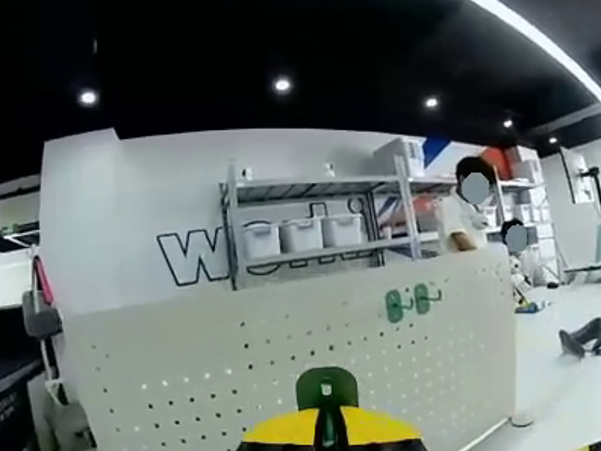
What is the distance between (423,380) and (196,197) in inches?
102.91

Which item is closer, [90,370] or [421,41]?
[90,370]

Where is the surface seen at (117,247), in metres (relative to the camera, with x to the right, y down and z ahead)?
(-1.505, 0.143, 2.314)

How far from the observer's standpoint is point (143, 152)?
2.615 m

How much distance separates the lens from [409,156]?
116.00 inches

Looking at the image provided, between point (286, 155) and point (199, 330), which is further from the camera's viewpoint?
point (286, 155)

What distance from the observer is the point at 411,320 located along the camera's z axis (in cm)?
42.2

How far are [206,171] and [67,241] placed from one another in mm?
1388

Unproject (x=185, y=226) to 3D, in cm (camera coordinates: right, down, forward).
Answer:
(-99.7, -0.8, 265.2)

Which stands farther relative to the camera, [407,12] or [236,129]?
[236,129]

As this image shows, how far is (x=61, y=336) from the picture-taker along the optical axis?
6.370 feet

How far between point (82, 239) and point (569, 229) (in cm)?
611.3

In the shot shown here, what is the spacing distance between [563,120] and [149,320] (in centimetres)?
570.2

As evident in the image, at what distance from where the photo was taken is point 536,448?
0.337m

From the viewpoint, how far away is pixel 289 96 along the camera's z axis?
2.922 meters

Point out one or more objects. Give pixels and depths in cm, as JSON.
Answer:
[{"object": "white perforated mounting plate", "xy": [285, 365], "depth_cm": 35.4}]

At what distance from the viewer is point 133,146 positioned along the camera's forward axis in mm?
2589

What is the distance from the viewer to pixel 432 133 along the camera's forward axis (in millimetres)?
3788
